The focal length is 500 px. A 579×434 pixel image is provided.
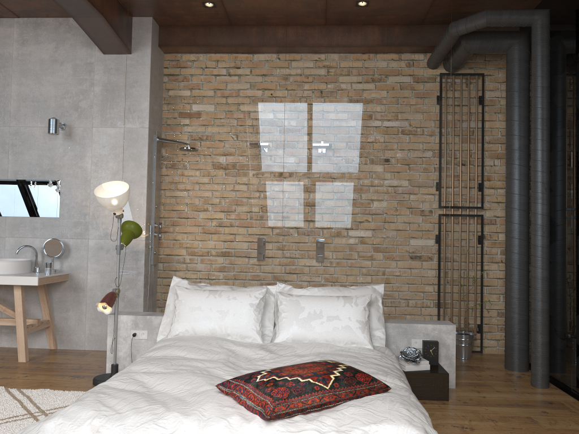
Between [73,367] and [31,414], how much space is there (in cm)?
117

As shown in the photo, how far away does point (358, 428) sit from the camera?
2.07m

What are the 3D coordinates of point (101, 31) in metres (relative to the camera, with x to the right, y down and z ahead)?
(-1.75, -1.72, 4.66)

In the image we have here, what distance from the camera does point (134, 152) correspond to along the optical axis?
4.39 meters

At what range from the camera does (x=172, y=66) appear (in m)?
4.40

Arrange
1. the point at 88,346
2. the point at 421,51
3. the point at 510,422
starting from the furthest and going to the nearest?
1. the point at 88,346
2. the point at 421,51
3. the point at 510,422

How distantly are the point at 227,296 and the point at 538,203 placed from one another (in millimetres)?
2594

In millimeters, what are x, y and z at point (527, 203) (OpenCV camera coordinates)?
(2164, -126, 4553)

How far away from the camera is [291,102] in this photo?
4.33 meters

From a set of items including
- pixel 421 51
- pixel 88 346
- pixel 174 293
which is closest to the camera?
pixel 174 293

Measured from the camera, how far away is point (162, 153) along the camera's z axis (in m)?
4.37

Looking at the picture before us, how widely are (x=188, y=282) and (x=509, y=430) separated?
2.52 m

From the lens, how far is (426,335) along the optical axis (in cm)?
398

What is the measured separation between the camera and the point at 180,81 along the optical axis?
14.4 ft

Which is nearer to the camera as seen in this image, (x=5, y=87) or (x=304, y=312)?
(x=304, y=312)

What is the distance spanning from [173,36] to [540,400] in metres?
4.17

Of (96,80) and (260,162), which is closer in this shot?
(260,162)

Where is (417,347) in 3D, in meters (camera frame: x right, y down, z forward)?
(1.01, 1.04, 3.97)

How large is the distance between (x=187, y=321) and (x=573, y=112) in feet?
11.2

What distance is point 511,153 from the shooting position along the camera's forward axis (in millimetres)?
4595

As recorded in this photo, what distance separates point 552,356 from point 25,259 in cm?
497

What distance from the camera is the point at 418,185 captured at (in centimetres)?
424

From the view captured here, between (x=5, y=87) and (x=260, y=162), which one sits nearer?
(x=260, y=162)
